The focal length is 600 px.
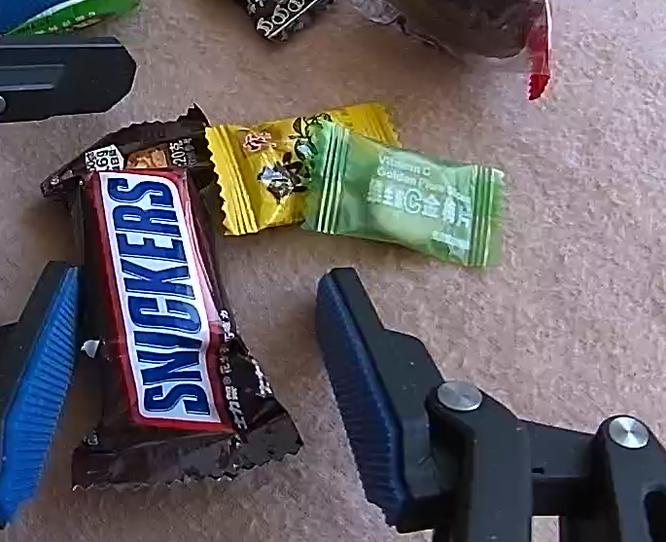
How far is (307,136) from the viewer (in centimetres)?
12.9

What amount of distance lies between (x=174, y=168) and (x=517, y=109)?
8.9 cm

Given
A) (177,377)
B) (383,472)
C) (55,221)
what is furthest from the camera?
(55,221)

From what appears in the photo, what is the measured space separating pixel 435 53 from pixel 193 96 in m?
0.065

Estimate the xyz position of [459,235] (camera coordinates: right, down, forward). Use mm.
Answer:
(28, -7, 131)

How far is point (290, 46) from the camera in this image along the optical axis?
14.8cm

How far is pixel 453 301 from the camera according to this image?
5.22 inches

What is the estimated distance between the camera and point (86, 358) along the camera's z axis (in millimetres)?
116

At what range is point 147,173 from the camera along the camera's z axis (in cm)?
11.8

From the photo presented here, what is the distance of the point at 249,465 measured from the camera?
10.7 cm

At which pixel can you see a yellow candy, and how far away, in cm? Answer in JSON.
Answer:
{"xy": [264, 171], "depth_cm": 12.4}

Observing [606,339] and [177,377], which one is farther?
[606,339]

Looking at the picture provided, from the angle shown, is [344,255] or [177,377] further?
[344,255]

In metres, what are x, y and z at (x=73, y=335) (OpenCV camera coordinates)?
(-0.047, 0.014, 0.105)

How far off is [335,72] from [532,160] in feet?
0.182

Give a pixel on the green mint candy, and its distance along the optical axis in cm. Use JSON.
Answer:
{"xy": [80, 13], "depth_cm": 13.7}

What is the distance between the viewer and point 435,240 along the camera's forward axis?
0.129 meters

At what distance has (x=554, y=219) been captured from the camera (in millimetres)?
140

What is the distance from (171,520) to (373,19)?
0.423 ft
